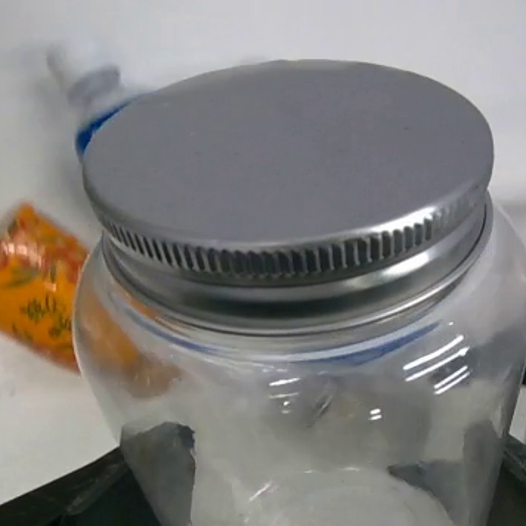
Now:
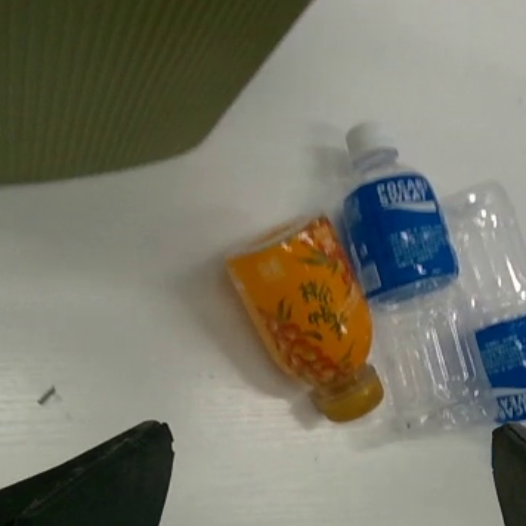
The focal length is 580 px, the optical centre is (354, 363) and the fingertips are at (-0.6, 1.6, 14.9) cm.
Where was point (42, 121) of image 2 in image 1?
out of view
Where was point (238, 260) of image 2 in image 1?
out of view
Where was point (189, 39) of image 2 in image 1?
out of view
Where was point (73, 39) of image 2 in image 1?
out of view
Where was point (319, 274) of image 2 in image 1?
[36, 290]
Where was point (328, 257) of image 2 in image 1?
[38, 268]
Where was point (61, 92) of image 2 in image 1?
out of view
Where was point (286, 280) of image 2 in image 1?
[4, 309]
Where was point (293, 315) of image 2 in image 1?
[34, 336]
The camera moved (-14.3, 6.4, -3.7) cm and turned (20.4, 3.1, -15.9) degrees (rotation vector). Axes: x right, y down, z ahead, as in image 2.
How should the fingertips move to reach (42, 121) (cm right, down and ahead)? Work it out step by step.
In image 1: out of view, so can't triangulate
Estimated depth ≈ 25.3 cm
Right of the camera ≈ -13.8 cm
Down from the camera ≈ -10.7 cm
Offset = (right, down, depth) - fingertips = (-13.8, -10.7, 25.3) - (-0.6, 1.6, 14.9) = (-13.2, -12.3, 10.4) cm
Would closing now pinch that exact spot? no
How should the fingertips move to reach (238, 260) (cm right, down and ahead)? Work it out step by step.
In image 1: out of view, so can't triangulate
Estimated depth ≈ 30.0 cm
Right of the camera = (x - centre x) · depth / focal length = (238 - 354) · 30.0 / 580 = -6.0 cm
Down from the camera = (y - centre y) · depth / focal length = (260 - 363) · 30.0 / 580 = -5.3 cm
Offset = (right, down, depth) - fingertips = (-6.0, -5.3, 30.0) - (-0.6, 1.6, 14.9) = (-5.4, -6.9, 15.1) cm
Would closing now pinch that exact spot? no
